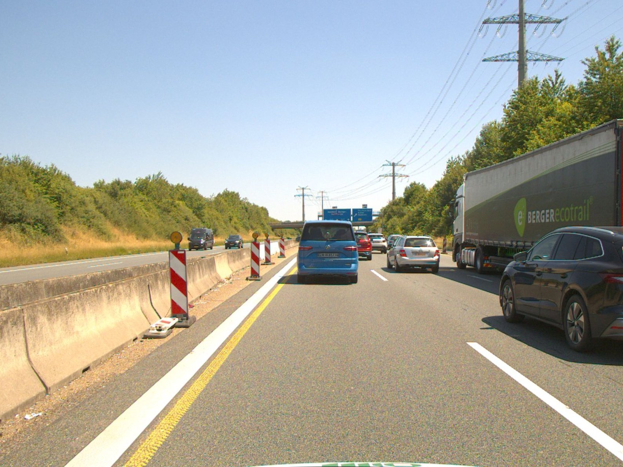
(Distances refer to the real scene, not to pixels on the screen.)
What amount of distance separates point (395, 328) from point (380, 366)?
273 cm

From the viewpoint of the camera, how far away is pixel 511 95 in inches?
2431

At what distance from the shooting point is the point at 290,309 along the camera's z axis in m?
12.4

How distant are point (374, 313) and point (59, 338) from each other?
6789 millimetres

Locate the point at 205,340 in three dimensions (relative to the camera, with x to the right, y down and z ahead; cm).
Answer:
(-150, 144, 896)

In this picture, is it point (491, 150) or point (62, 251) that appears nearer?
point (62, 251)

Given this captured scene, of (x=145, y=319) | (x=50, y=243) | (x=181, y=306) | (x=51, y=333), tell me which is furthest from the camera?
(x=50, y=243)

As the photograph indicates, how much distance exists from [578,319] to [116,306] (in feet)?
20.4

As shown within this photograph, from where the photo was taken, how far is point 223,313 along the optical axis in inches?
477

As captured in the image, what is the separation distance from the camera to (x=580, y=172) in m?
15.4

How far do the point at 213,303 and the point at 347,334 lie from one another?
16.3 ft

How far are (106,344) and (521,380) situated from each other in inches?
189

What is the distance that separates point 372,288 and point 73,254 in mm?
40958

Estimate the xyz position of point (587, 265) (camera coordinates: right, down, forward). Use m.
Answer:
(3.64, 0.41, 8.16)

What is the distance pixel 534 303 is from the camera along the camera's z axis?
9842mm

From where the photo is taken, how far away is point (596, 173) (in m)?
14.4

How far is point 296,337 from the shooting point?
366 inches

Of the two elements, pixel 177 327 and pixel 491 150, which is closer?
pixel 177 327

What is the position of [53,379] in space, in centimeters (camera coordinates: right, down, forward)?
(-244, 132, 608)

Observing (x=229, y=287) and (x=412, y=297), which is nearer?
(x=412, y=297)

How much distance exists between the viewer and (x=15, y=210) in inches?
2095

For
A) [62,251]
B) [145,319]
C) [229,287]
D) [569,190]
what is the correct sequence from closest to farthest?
1. [145,319]
2. [569,190]
3. [229,287]
4. [62,251]

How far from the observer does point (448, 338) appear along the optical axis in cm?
900
